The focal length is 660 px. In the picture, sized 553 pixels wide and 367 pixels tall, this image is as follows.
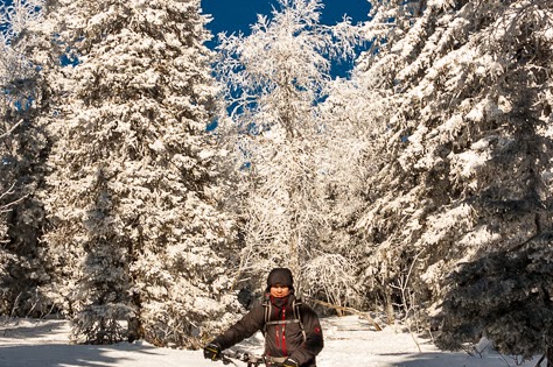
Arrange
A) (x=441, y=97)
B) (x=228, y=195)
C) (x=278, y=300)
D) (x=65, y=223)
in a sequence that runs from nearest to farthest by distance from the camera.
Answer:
(x=278, y=300)
(x=441, y=97)
(x=65, y=223)
(x=228, y=195)

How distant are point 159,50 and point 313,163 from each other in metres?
7.27

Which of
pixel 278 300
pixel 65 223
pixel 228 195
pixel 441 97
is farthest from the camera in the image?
pixel 228 195

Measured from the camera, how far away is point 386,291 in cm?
2367

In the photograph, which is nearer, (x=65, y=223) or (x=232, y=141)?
(x=65, y=223)

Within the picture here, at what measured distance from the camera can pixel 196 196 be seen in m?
20.4

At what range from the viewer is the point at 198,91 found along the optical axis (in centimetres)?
2115

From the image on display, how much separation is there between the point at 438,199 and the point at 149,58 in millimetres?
9496

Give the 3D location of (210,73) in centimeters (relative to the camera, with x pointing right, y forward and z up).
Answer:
(-250, 2475, 417)

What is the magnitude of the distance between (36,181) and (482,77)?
63.2 feet

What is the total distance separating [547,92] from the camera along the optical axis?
1303 centimetres

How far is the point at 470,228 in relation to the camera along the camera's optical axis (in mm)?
15791

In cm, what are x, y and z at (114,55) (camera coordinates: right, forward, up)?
(-476, 1917, 378)

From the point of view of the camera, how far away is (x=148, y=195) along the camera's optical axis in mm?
18503

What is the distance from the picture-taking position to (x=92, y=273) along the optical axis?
1808cm

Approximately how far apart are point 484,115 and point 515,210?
24.3 ft

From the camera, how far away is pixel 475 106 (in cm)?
1552

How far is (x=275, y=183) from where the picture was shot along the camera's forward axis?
23.4 m

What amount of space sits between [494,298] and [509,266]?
0.51 meters

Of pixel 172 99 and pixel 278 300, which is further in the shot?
pixel 172 99

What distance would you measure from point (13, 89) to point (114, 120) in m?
10.6

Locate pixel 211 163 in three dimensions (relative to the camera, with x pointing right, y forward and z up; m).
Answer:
(-2.18, 22.04, 0.68)

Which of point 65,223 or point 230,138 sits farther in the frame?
point 230,138
